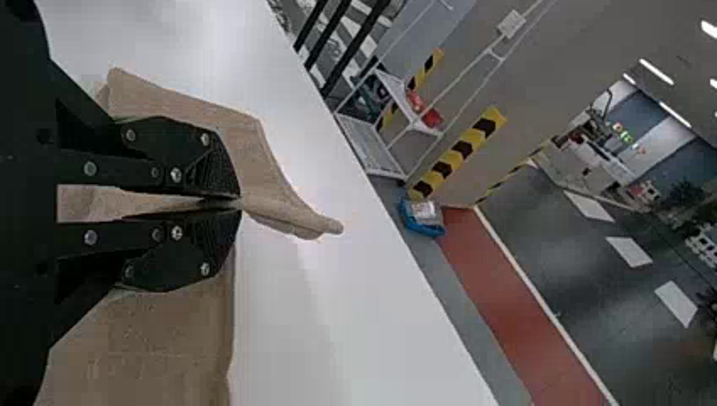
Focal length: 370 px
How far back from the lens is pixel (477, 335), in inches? 78.2 in
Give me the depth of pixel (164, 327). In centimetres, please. 29.1 cm
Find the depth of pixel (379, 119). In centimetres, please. 280.1 cm
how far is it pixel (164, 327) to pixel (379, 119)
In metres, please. 2.627 m
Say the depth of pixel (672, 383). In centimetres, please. 315.6 cm
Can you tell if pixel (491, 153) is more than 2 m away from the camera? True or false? true
